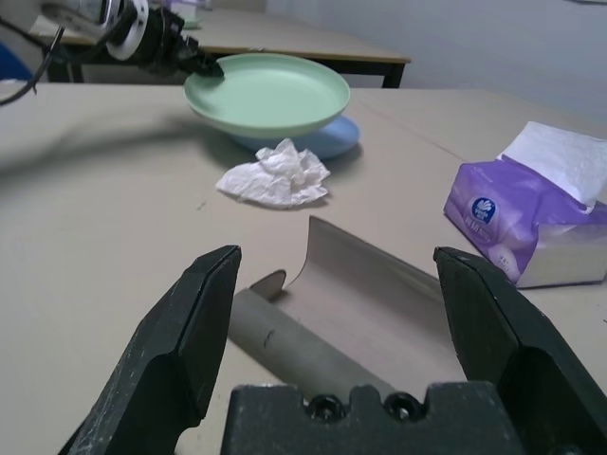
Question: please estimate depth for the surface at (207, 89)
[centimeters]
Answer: 46.0 cm

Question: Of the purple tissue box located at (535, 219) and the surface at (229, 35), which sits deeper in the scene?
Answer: the surface at (229, 35)

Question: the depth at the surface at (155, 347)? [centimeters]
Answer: 7.6 cm

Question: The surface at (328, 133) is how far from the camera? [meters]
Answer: 0.531 m

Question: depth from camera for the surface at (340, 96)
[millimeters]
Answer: 453 mm

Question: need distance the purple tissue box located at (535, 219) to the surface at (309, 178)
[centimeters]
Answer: 19.6 cm

